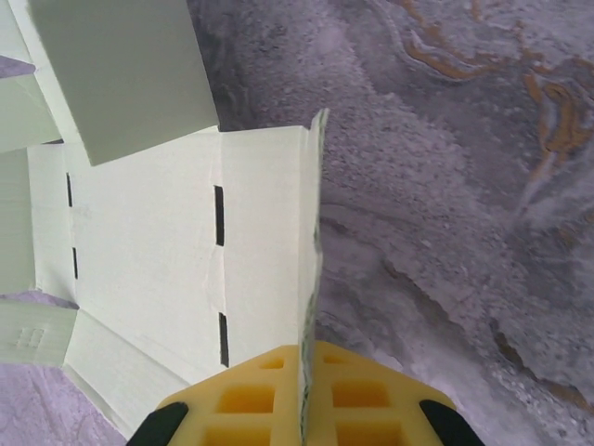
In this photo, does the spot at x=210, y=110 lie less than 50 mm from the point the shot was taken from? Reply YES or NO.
NO
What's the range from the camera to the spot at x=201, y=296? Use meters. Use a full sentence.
The spot at x=201, y=296 sits 0.155 m from the camera.
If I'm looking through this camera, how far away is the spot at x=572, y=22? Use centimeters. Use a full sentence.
The range from the camera to the spot at x=572, y=22 is 11.4 cm.
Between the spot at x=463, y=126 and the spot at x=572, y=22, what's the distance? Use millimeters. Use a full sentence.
Measured in 3D, the distance from the spot at x=463, y=126 to the spot at x=572, y=22 is 43 mm.
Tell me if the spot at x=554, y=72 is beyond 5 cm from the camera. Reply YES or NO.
YES
